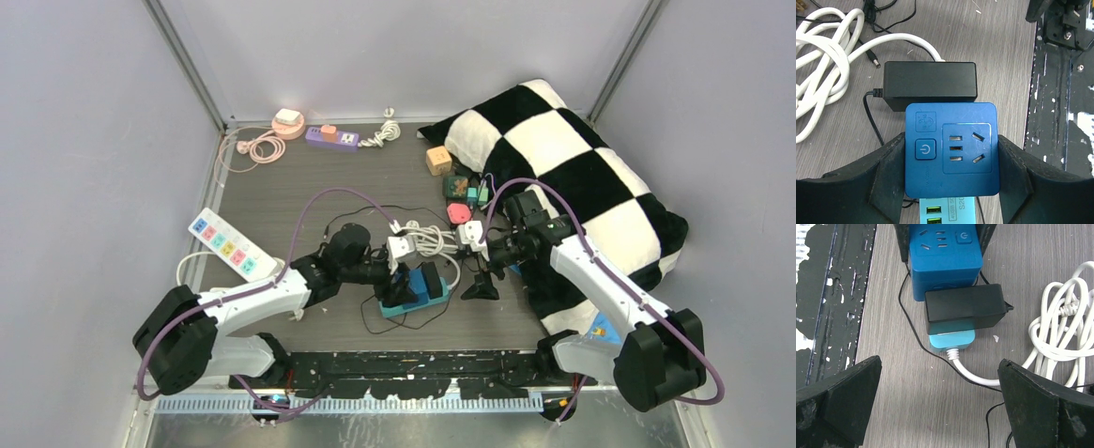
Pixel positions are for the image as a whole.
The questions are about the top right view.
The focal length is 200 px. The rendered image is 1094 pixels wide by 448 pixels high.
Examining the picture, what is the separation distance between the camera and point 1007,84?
0.28m

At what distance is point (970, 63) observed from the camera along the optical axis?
15.4 cm

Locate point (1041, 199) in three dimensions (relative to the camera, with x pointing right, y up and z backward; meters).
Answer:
(0.032, -0.029, -0.065)

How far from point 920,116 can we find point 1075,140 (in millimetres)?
250

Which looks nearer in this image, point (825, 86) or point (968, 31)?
point (825, 86)

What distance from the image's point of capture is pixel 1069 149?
26.9 centimetres

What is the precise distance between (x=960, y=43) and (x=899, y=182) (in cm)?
21.9

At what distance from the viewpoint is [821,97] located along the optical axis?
0.711 ft

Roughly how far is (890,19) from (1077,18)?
0.963 ft

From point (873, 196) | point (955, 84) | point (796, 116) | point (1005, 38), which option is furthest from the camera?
point (1005, 38)

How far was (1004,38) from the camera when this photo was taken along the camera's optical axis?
298mm

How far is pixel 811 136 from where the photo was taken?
0.749 ft

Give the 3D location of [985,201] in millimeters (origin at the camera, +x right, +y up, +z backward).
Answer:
(49, -109, -240)

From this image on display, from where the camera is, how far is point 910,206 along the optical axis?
227 mm

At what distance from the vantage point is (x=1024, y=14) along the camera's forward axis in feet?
1.03

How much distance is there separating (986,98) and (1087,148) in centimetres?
16.2

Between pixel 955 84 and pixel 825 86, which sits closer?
pixel 955 84

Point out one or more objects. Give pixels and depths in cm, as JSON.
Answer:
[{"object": "thin black lead", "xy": [869, 116], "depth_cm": 24.1}, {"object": "dark blue cube socket", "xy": [952, 150], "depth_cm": 12.5}]
